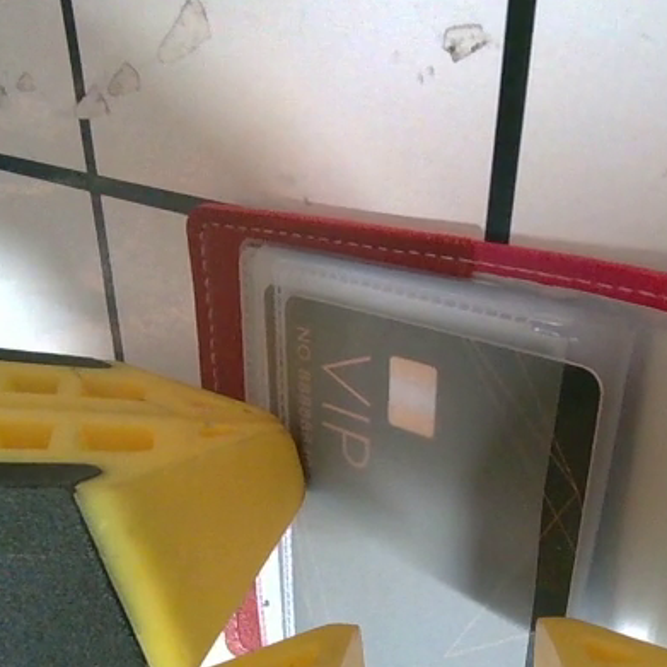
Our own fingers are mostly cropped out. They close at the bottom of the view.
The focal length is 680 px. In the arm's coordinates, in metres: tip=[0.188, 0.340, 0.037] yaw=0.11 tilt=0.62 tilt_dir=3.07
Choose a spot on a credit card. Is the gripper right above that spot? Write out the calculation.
Credit card: at (468, 451)
Going straight down, the gripper lands at: (506, 597)
Offset right in the image ≈ -0.006 m
Offset up in the image ≈ 0.025 m
Image right, in the arm's axes = (cos(yaw), sin(yaw)) = (cos(0.11), sin(0.11)) = (0.994, 0.110)
Image up, in the arm's axes = (-sin(yaw), cos(yaw)) = (-0.110, 0.994)
Move = offset right · image right + offset up · image up = -0.006 · (0.994, 0.110) + 0.025 · (-0.110, 0.994) = (-0.009, 0.024) m
Target = tip + move = (0.188, 0.340) + (-0.009, 0.024) = (0.179, 0.364) m
Distance to move = √((-0.009)² + 0.024²) = 0.026 m
Lined up (within 0.02 m)? 0.026 ≥ 0.02, so no
